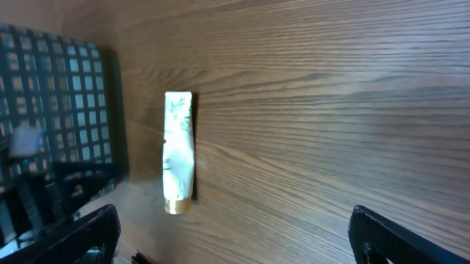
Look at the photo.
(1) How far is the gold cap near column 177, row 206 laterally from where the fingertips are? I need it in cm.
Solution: I'd say 9.8 centimeters left.
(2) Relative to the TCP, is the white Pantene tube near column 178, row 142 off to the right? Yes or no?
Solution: No.
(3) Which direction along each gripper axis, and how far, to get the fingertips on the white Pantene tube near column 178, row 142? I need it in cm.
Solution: Go 9.2 centimeters left, 11.2 centimeters down and 28.2 centimeters forward.
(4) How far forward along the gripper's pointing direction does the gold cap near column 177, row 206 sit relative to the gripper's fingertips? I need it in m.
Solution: The gold cap near column 177, row 206: 0.249 meters.
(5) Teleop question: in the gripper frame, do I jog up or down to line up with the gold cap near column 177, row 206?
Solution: In the end effector's frame, pointing straight at the gold cap near column 177, row 206 requires the gripper to move down.
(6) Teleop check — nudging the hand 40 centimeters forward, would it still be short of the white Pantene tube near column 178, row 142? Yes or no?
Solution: No.
